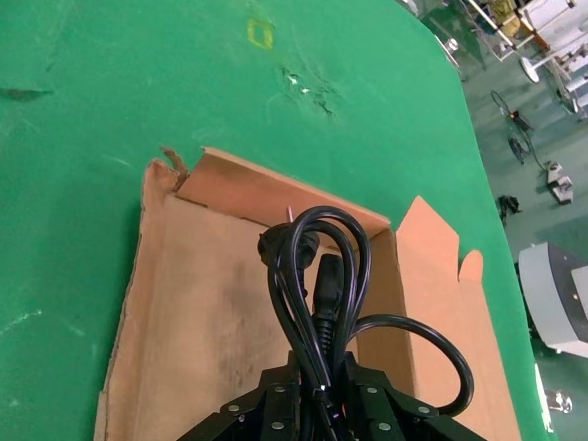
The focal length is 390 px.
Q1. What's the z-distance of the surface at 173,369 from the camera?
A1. 9.4 inches

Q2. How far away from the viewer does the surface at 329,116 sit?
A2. 17.6 inches

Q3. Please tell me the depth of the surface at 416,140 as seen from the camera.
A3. 21.7 inches

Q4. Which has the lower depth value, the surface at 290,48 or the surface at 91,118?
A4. The surface at 91,118

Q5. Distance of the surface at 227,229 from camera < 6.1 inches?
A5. No

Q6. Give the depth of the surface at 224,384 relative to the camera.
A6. 9.9 inches

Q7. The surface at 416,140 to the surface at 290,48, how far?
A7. 8.6 inches

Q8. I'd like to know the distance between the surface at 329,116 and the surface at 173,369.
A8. 12.5 inches

